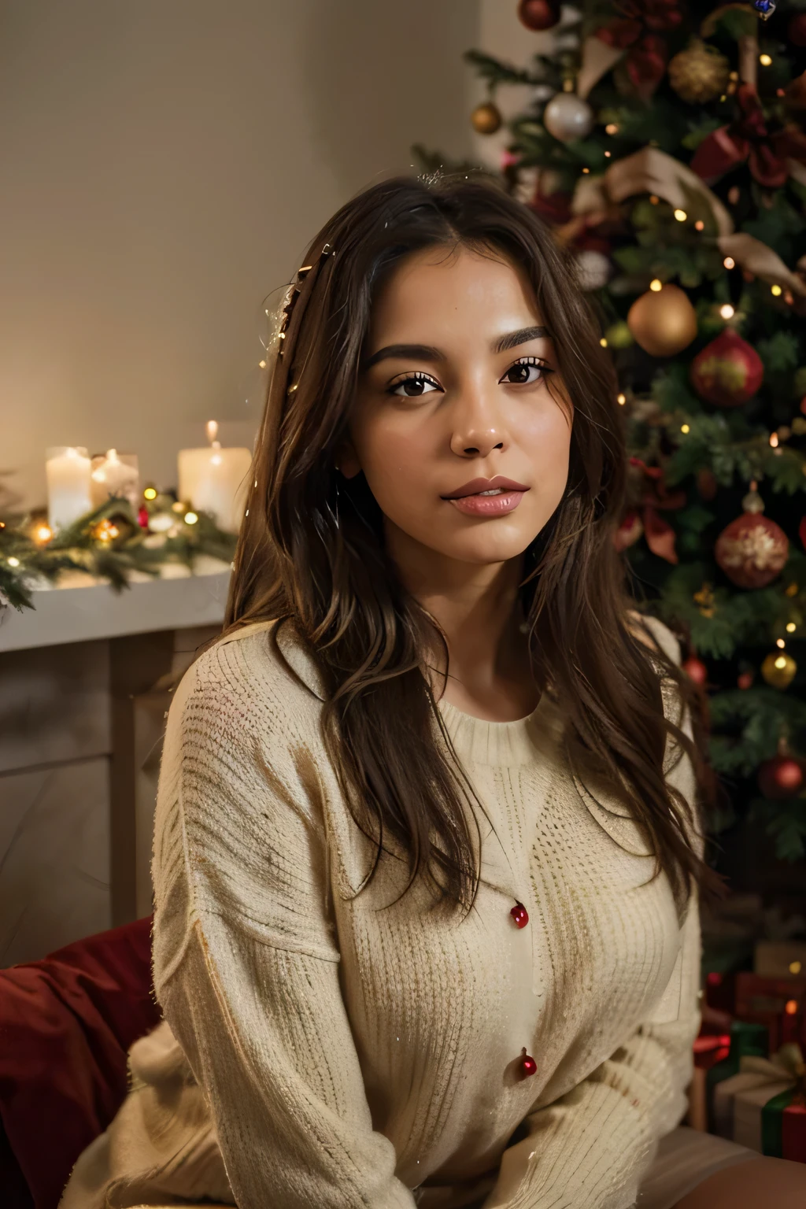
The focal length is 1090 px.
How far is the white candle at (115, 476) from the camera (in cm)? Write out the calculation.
Edges: (133, 454), (133, 510)
True span ≈ 12.6 cm
Span in pixels = 510 − 454 = 56 px
Distance = focal length × true span ÷ span in pixels = 1090 × 12.6 ÷ 56 = 245.2 cm
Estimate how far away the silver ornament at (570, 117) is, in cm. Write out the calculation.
Edges: (566, 92), (566, 143)
True span ≈ 9.3 cm
Span in pixels = 143 − 92 = 51 px
Distance = focal length × true span ÷ span in pixels = 1090 × 9.3 ÷ 51 = 198.8 cm
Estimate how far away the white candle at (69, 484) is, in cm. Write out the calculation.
Edges: (63, 446), (66, 527)
True span ≈ 17.0 cm
Span in pixels = √((66 − 63)² + (527 − 446)²) = 81 px
Distance = focal length × true span ÷ span in pixels = 1090 × 17.0 ÷ 81 = 228.8 cm
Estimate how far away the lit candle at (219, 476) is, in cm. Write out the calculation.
Edges: (217, 422), (217, 524)
True span ≈ 23.4 cm
Span in pixels = 524 − 422 = 102 px
Distance = focal length × true span ÷ span in pixels = 1090 × 23.4 ÷ 102 = 250.1 cm
